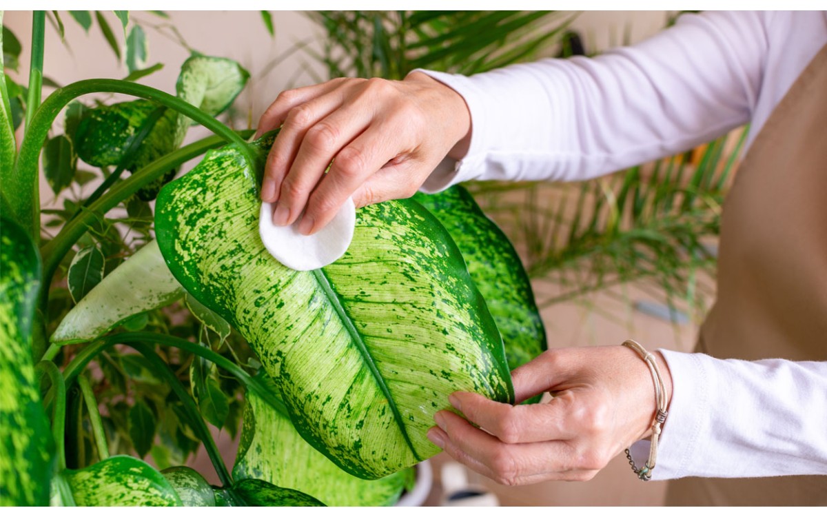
Find the distance between the shirt cuff at x=679, y=418 and the camera.
a: 18.5 in
b: 8.8 in
c: 38.7 in
-> a
Please tell me the depth of the bracelet at x=659, y=415 as seen from the camera.
a: 6.1 in
b: 10.6 in
c: 18.5 in
-> c
How long is the bracelet at x=659, y=415?
a: 0.6 in
b: 1.7 in
c: 1.0 in
d: 2.8 in
-> d
